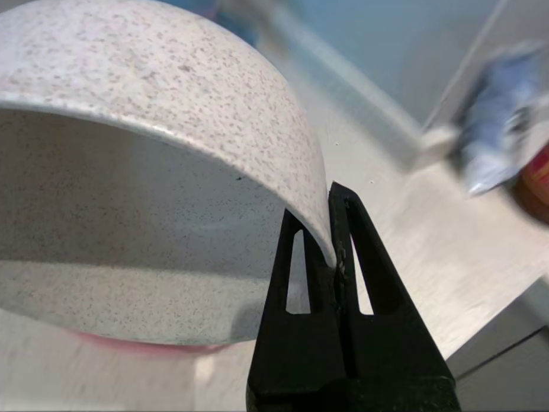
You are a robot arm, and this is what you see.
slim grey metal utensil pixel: not in frame
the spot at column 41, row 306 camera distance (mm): 163
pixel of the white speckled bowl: column 105, row 172
